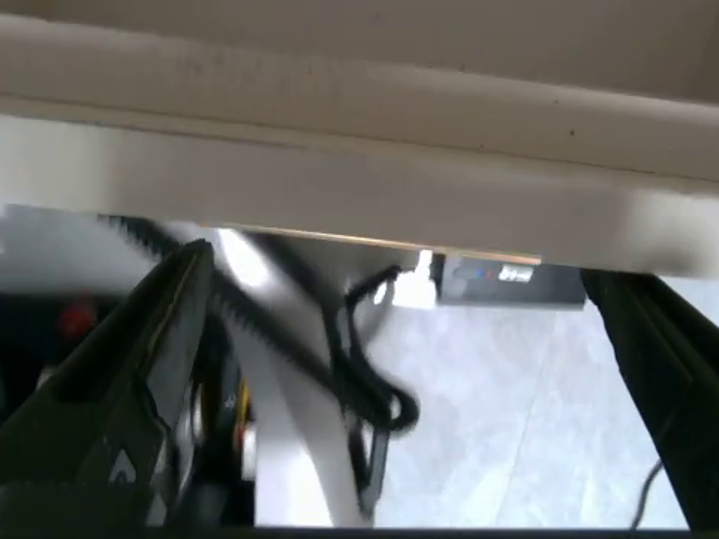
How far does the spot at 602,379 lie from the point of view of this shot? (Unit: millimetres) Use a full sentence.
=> The camera is separated from the spot at 602,379 by 870 mm.
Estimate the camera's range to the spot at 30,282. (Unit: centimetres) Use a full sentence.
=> From the viewpoint of this photo, the spot at 30,282 is 47.7 cm away.
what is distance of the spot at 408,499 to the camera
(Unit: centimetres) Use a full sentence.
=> The camera sees the spot at 408,499 at a depth of 101.6 cm.
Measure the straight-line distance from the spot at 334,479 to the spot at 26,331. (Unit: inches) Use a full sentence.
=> The 3D distance between the spot at 334,479 and the spot at 26,331 comes to 13.9 in.
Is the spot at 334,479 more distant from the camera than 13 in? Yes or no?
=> Yes
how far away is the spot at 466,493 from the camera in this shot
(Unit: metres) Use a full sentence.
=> The spot at 466,493 appears at a camera distance of 1.003 m.
